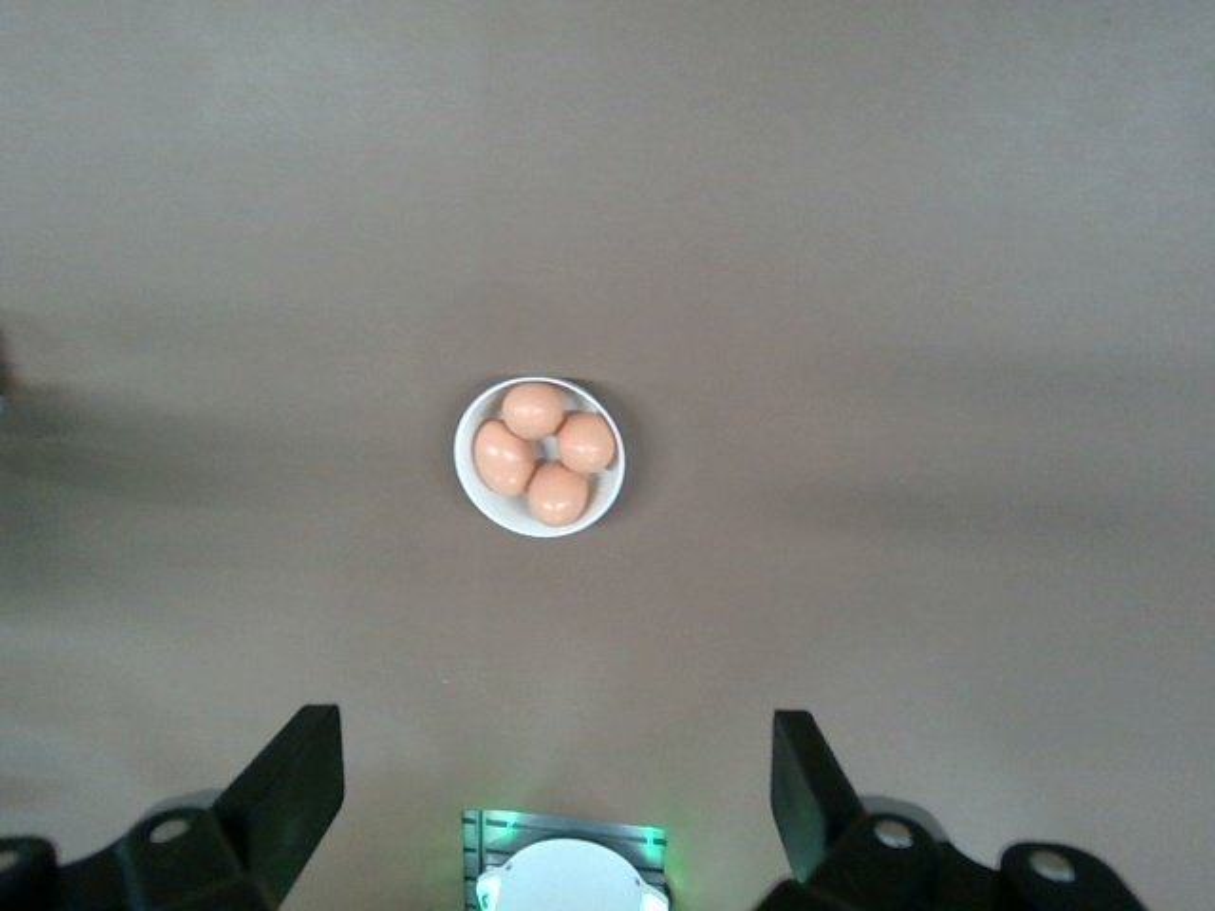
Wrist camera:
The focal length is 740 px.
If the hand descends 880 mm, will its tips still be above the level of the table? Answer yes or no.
No
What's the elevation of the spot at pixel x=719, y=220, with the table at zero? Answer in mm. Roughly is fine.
0 mm
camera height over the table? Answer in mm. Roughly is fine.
519 mm
